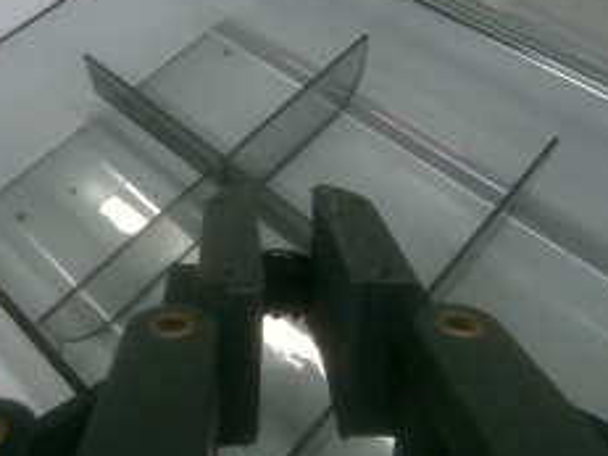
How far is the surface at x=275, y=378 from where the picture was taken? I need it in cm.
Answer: 14.4 cm
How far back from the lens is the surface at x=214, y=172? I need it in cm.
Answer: 14.7 cm
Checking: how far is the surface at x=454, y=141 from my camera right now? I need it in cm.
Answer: 18.2 cm
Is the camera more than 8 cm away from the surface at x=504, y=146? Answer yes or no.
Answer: Yes
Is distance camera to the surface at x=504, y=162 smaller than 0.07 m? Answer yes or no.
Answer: No
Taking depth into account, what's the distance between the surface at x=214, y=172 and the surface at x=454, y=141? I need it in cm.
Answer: 7.9 cm
